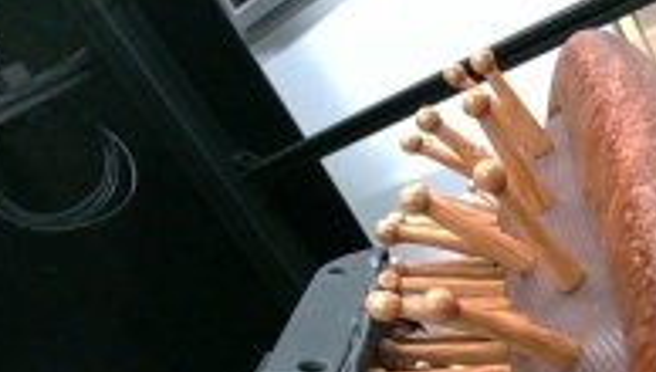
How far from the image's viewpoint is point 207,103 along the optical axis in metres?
1.468

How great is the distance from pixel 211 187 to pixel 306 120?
29.1 centimetres

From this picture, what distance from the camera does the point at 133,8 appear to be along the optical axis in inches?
56.57

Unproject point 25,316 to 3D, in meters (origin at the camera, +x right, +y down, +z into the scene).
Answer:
(-0.499, 0.224, 1.339)

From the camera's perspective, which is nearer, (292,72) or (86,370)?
(86,370)

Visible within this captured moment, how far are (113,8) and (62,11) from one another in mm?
100

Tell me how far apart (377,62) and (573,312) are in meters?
1.431

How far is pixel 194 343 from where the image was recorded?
147.8 cm

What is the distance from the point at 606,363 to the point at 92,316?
1.413 metres

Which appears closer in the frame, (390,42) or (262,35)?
(390,42)

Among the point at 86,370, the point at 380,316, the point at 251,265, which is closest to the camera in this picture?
the point at 380,316

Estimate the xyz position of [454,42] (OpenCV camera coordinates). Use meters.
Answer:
(0.237, -0.264, 1.368)

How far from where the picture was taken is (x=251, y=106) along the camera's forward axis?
4.695ft

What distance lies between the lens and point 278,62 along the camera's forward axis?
5.354ft

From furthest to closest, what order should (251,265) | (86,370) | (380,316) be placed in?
1. (251,265)
2. (86,370)
3. (380,316)

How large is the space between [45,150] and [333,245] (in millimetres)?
532

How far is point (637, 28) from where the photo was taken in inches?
47.53

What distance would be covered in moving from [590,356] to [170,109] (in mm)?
1392

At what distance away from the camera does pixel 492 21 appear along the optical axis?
1312 millimetres

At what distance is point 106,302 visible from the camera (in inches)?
55.74

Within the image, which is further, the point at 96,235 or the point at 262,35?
the point at 262,35

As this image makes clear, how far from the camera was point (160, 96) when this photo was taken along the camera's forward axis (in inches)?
55.96

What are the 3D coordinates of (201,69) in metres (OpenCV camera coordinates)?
(-0.222, -0.209, 1.448)
